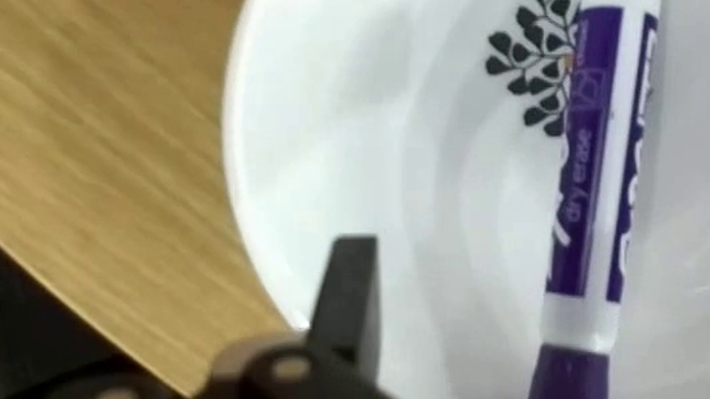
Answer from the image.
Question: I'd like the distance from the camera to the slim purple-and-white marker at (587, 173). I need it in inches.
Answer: around 7.5 in

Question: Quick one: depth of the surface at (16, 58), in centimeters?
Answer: around 25.1 cm

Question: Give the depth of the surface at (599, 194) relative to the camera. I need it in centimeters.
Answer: around 19.0 cm

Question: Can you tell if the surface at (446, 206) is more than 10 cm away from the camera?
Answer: yep

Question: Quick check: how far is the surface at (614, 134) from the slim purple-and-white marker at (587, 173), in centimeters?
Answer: around 1.0 cm

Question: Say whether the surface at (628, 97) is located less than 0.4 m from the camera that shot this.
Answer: yep

